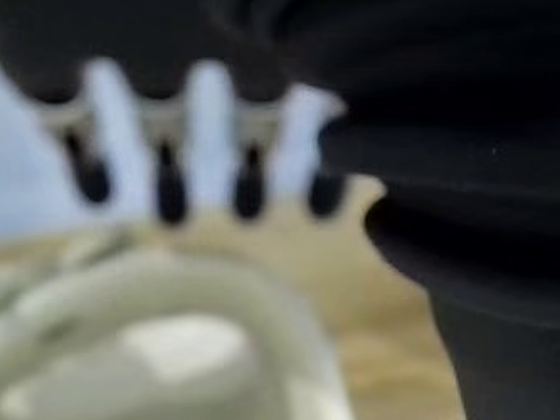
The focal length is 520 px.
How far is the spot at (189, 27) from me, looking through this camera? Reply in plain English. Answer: Somewhere near 0.10 metres.
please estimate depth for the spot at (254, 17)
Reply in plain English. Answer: It's roughly 0.08 metres from the lens.
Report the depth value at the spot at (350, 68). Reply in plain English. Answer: About 0.07 metres.
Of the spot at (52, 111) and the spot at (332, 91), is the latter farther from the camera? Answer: No
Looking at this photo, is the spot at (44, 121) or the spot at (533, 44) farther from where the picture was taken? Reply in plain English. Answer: The spot at (44, 121) sits farther back.
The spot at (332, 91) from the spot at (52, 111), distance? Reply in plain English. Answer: I get 0.08 metres.
